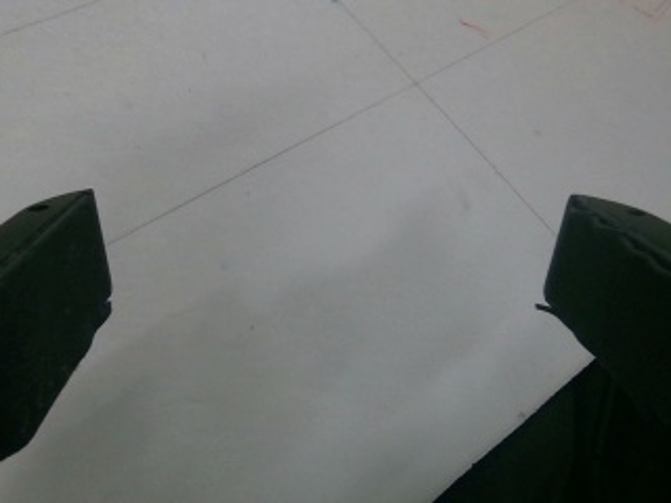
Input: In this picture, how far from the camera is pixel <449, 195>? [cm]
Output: 15.6
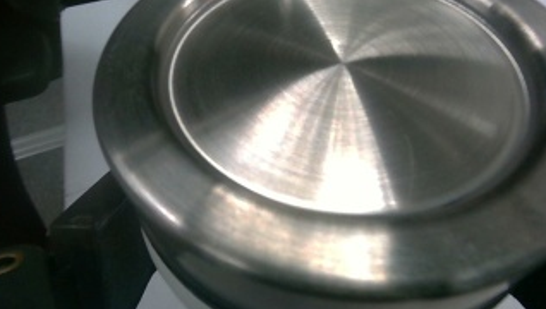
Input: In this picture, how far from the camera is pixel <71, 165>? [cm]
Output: 26.4
